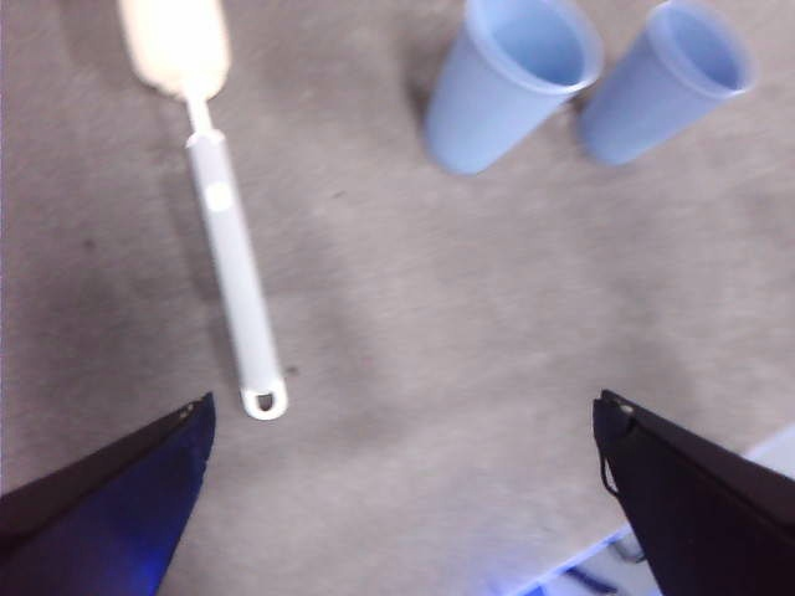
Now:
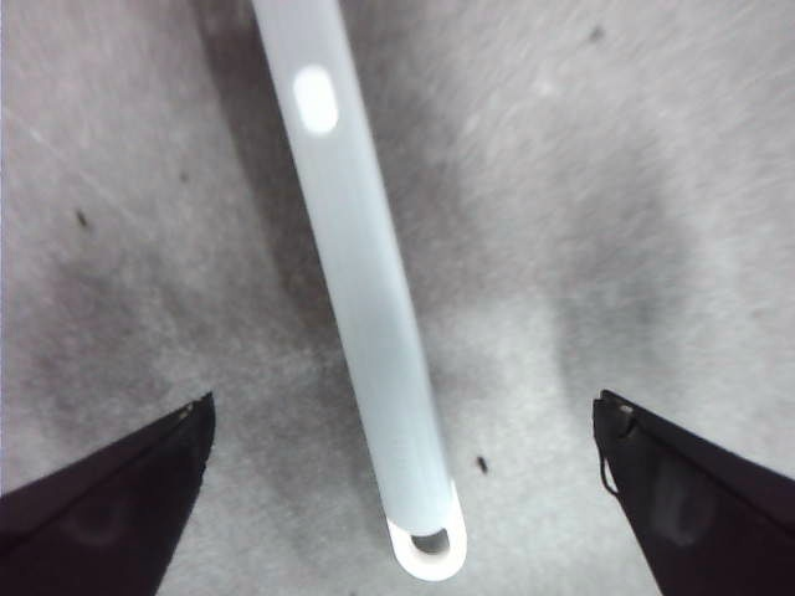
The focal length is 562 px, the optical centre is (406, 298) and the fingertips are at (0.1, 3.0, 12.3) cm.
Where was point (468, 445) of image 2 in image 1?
[287, 360]
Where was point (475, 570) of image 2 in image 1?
[289, 424]
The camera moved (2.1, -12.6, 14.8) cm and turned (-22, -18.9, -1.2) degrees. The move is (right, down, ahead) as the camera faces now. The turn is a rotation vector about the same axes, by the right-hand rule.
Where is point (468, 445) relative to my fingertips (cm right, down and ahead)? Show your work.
In image 1: (287, 360)
Lens distortion: small
Without the rotation = (287, 360) rotated by (22, 18.9, 1.2) degrees = (477, 138)
Shift in y = 138 - 445 = -307 px
Pixels from centre = 138 - 298 = -160 px
Depth = (focal length · move down - pixels from centre · move ahead) / shift = (562 · (-12.6) - (-160) · 14.8) / (-307) = (-7081.2 - (-2368)) / (-307) = -4713.2 / (-307) = 15.4 cm
Right of the camera = (x - centre x) · depth / focal length = (468 - 406) · 15.4 / 562 = 1.7 cm
Down from the camera = (y - centre y) · depth / focal length = (445 - 298) · 15.4 / 562 = 4.0 cm
Offset = (right, down, depth) - fingertips = (1.7, 4.0, 15.4) - (0.1, 3.0, 12.3) = (1.6, 1.0, 3.1) cm
If I closed now, would that point be between the fingertips? no
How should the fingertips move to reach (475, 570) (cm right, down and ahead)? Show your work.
In image 1: (289, 424)
Lens distortion: small
Without the rotation = (289, 424) rotated by (22, 18.9, 1.2) degrees = (479, 203)
Shift in y = 203 - 570 = -367 px
Pixels from centre = 203 - 298 = -95 px
Depth = (focal length · move down - pixels from centre · move ahead) / shift = (562 · (-12.6) - (-95) · 14.8) / (-367) = (-7081.2 - (-1406)) / (-367) = -5675.2 / (-367) = 15.5 cm
Right of the camera = (x - centre x) · depth / focal length = (475 - 406) · 15.5 / 562 = 1.9 cm
Down from the camera = (y - centre y) · depth / focal length = (570 - 298) · 15.5 / 562 = 7.5 cm
Offset = (right, down, depth) - fingertips = (1.9, 7.5, 15.5) - (0.1, 3.0, 12.3) = (1.8, 4.5, 3.2) cm
If I closed now, would that point be between the fingertips? no
